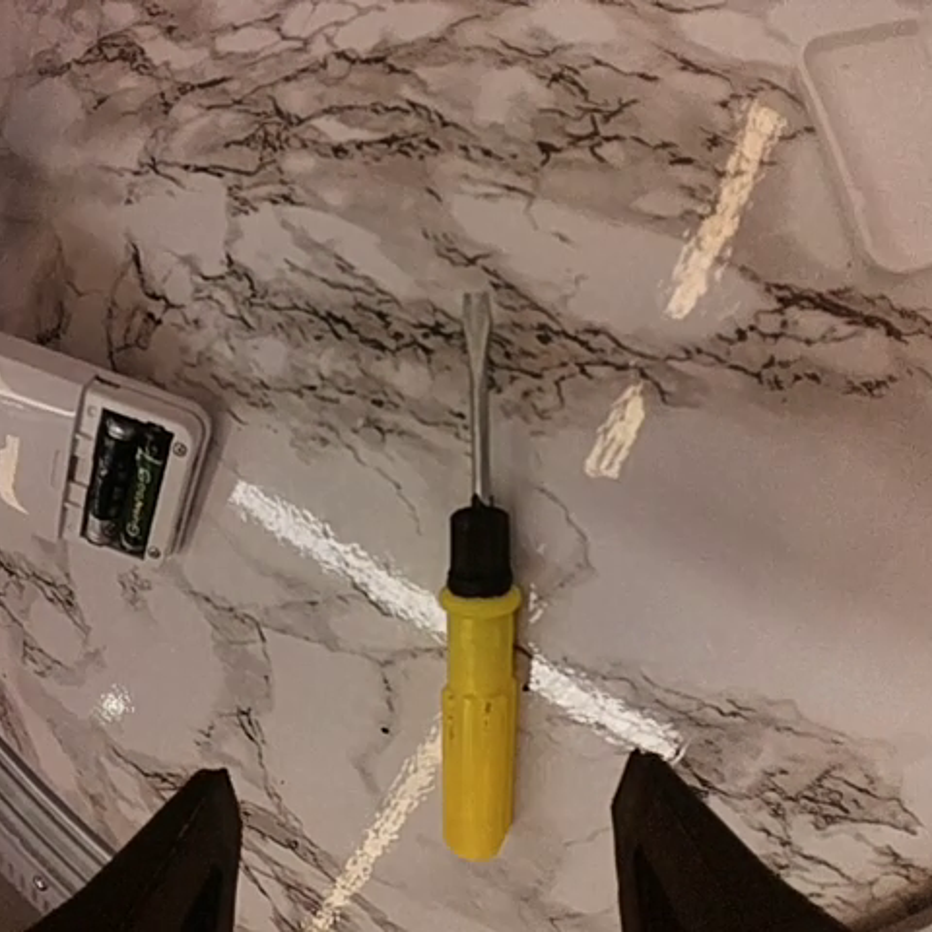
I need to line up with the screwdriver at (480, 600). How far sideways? 13 millimetres right, roughly.
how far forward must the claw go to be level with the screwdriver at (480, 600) Looks like 57 millimetres.
